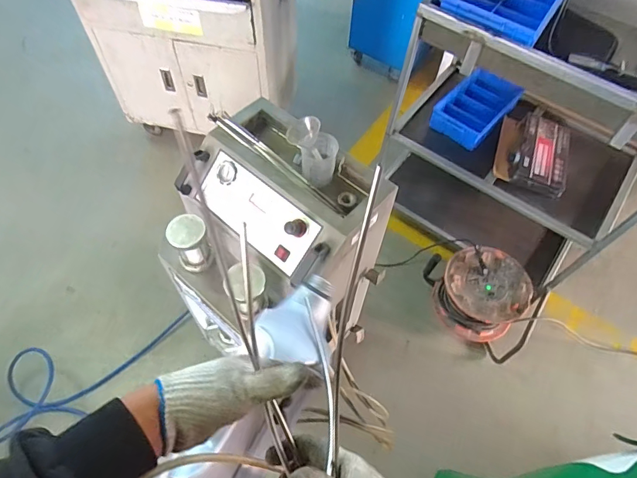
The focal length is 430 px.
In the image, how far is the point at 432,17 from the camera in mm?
1195

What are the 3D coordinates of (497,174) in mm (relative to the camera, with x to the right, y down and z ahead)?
(632, -226, 1527)

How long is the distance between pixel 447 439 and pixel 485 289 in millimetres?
554

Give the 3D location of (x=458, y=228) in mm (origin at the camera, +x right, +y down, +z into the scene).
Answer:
(624, -46, 1939)

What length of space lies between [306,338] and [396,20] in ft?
7.580

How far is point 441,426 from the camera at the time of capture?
5.179ft

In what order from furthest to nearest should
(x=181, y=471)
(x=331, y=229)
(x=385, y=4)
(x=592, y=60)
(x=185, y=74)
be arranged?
(x=385, y=4) → (x=185, y=74) → (x=592, y=60) → (x=331, y=229) → (x=181, y=471)

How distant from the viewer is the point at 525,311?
1.520 meters

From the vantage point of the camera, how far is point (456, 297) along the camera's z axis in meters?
1.559

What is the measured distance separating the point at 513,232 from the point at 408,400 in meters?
0.847

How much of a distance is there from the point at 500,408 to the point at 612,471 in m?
0.766

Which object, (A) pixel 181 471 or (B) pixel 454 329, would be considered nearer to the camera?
(A) pixel 181 471

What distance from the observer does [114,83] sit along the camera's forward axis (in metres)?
1.934

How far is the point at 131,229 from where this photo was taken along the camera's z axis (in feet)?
6.113

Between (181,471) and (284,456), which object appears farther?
(181,471)

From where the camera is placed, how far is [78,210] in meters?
1.968

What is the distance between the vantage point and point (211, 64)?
5.698 ft

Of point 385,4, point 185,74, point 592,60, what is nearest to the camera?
point 592,60

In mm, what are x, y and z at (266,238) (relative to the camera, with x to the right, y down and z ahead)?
(-109, -1, 908)

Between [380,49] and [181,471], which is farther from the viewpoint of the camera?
[380,49]

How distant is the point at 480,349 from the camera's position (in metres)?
1.636

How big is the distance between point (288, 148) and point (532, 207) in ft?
3.147

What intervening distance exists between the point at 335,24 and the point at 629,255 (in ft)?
6.143
